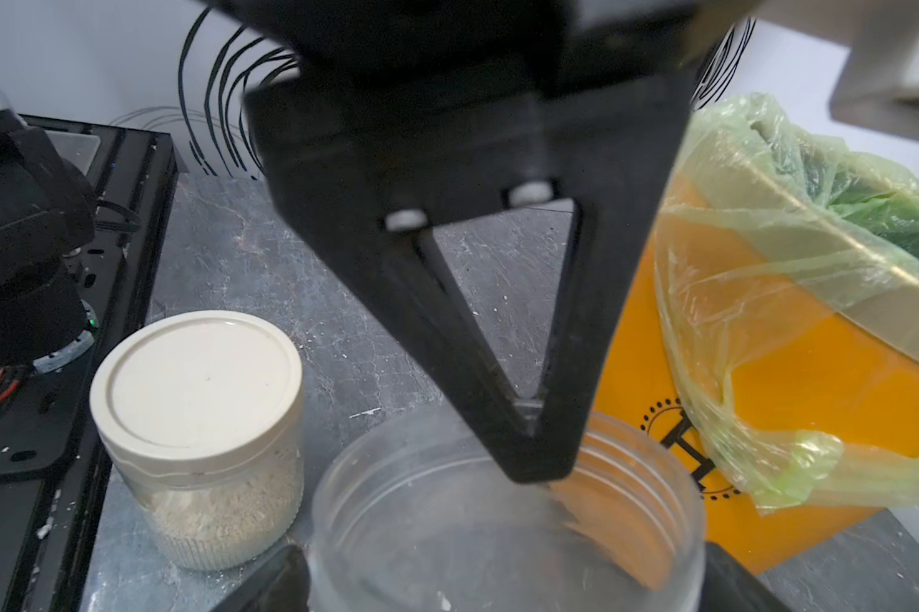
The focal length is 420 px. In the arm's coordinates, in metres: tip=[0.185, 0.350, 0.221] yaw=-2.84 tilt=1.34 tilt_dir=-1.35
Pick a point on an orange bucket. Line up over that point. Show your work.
Orange bucket: at (823, 418)
Going straight down, the gripper lands at: (504, 562)
Offset right in the picture ≈ 0.157 m
Offset up in the picture ≈ 0.080 m
Picture right, in the arm's axes = (cos(yaw), sin(yaw)) = (cos(-2.84), sin(-2.84)) = (-0.955, -0.297)
Picture up, in the arm's axes = (-sin(yaw), cos(yaw)) = (0.297, -0.955)
Move = offset right × picture right + offset up × picture up = 0.157 × (-0.955, -0.297) + 0.080 × (0.297, -0.955) = (-0.126, -0.123) m
New position = tip + move = (0.185, 0.350) + (-0.126, -0.123) = (0.059, 0.227) m
Distance to move = √((-0.126)² + (-0.123)²) = 0.176 m
Already lined up (within 0.02 m)? 0.176 ≥ 0.02, so no
